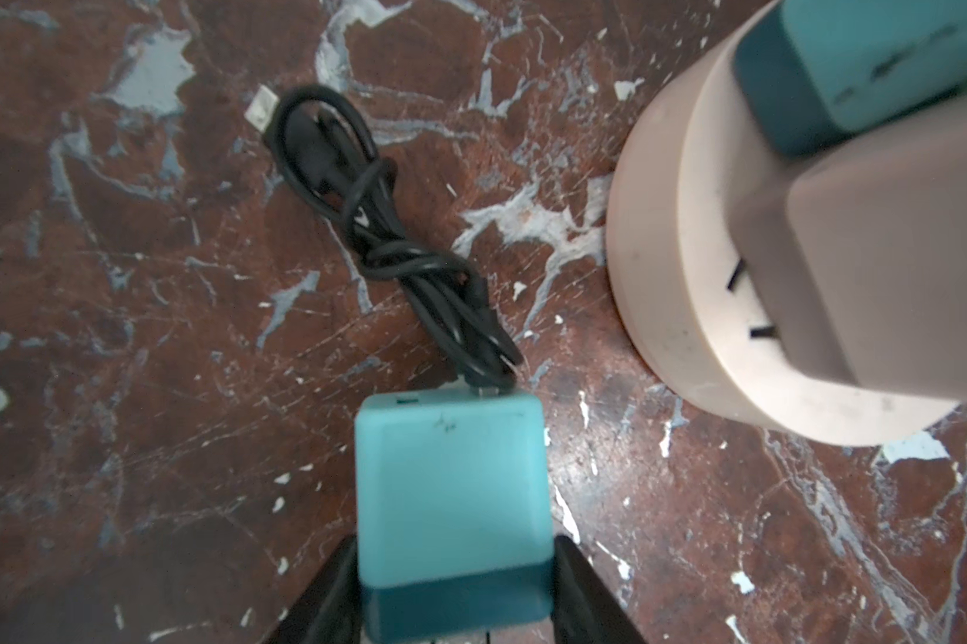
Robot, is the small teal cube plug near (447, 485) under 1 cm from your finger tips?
no
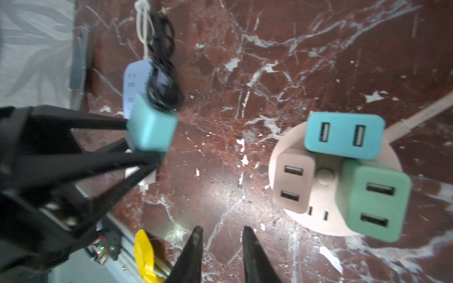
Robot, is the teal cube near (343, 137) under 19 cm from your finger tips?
yes
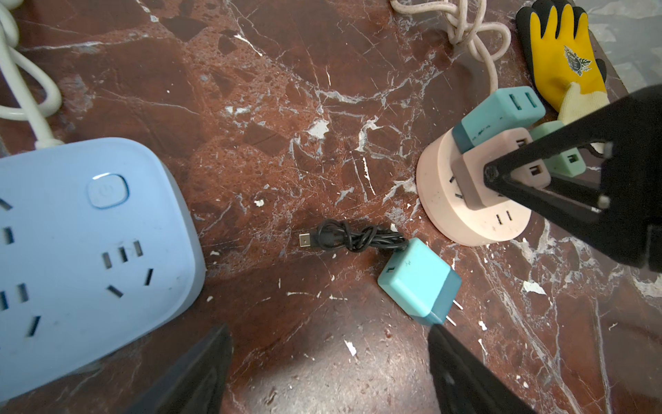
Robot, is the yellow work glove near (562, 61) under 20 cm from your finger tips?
no
